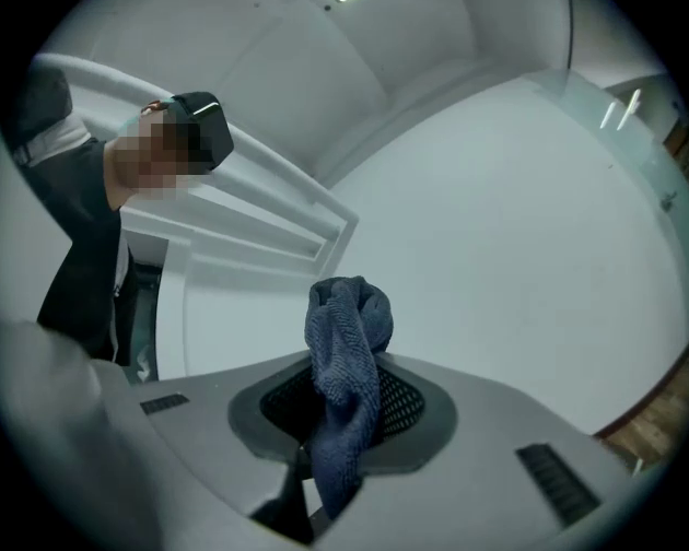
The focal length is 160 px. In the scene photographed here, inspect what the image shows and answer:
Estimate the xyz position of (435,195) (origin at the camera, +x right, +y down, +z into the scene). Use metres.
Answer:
(0.546, -0.479, 0.858)

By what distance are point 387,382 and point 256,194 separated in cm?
99.1

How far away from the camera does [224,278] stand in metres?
0.806

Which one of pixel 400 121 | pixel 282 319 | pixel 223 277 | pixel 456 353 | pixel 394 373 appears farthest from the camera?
pixel 400 121

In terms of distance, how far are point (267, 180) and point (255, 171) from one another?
0.139m

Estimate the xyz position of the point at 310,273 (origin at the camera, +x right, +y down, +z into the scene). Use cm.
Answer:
(-28.6, -1.3, 135.7)

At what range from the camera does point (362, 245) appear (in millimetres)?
1131

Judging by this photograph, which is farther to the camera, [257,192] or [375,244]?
[375,244]

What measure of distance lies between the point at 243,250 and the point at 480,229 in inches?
54.35

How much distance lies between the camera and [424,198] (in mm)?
897

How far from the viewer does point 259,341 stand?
0.803m

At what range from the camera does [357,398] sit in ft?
0.240

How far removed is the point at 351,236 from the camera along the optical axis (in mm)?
1213

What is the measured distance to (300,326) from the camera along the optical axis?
1044mm

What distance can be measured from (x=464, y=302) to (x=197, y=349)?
4.072 ft

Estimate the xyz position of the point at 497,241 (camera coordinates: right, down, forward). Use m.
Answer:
(0.750, -0.166, 0.635)

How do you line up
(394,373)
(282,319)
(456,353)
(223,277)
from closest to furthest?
(394,373), (456,353), (223,277), (282,319)

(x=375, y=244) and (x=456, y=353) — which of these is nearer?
(x=456, y=353)

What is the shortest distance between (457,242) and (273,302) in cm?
110.5

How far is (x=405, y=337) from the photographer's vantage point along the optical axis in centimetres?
84.2

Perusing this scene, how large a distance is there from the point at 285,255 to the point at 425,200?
41.61 inches

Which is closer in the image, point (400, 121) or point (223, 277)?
point (223, 277)

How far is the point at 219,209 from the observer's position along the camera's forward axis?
0.793m
